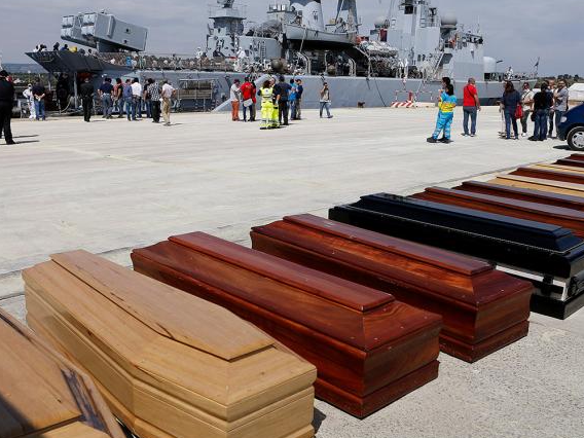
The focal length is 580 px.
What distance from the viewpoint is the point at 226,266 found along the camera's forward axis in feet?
11.7

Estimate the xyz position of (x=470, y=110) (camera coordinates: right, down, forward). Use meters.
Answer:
(5.11, -3.11, 16.41)

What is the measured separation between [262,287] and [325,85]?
21.8 m

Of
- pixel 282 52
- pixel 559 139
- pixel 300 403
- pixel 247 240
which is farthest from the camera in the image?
pixel 282 52

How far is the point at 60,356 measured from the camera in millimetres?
2505

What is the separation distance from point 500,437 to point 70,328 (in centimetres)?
210

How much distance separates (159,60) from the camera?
27697mm

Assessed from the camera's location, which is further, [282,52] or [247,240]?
[282,52]

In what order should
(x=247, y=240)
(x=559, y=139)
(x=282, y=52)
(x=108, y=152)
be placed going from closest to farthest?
1. (x=247, y=240)
2. (x=108, y=152)
3. (x=559, y=139)
4. (x=282, y=52)

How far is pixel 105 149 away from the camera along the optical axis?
12.8 m

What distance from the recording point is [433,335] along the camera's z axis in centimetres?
300

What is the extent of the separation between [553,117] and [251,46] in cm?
2070

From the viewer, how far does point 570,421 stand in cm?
276

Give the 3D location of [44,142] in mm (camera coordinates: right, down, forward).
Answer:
(-5949, -1846, 14300)

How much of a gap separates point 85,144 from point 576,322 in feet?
40.0

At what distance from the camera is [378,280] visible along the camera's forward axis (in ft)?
11.9

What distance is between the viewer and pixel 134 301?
286cm

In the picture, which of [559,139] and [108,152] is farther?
[559,139]

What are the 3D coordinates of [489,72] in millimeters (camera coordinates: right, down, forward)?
(16391, -12133, 47394)

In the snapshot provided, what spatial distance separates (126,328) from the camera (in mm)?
2636

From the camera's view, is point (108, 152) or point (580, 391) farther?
point (108, 152)

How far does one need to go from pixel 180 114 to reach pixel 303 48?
14.2 meters

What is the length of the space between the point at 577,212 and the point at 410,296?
8.23ft
